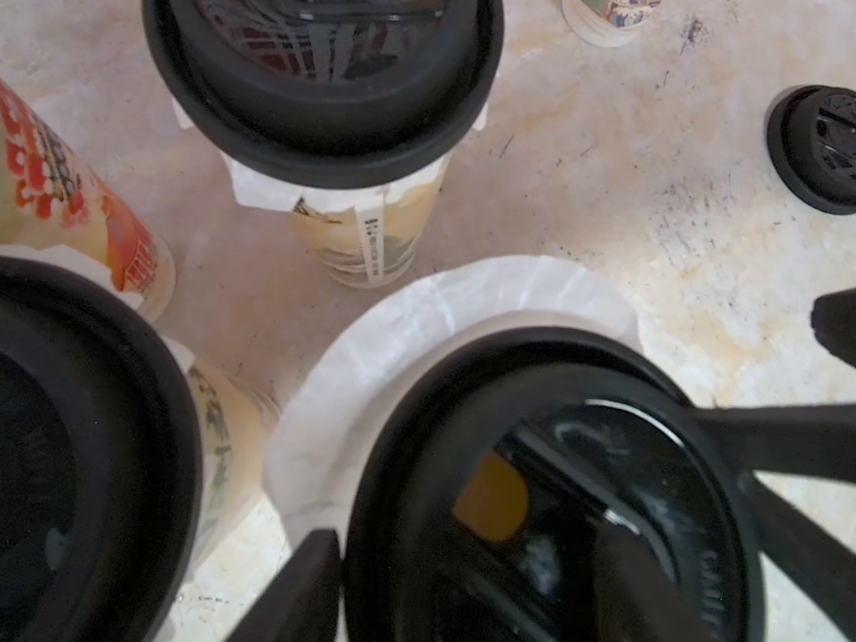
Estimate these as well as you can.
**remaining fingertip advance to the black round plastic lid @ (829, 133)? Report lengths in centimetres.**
28.0

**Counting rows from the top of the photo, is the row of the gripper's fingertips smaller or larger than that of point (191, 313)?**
larger

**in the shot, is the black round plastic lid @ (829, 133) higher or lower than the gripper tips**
higher

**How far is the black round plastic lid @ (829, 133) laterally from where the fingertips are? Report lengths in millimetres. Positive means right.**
246

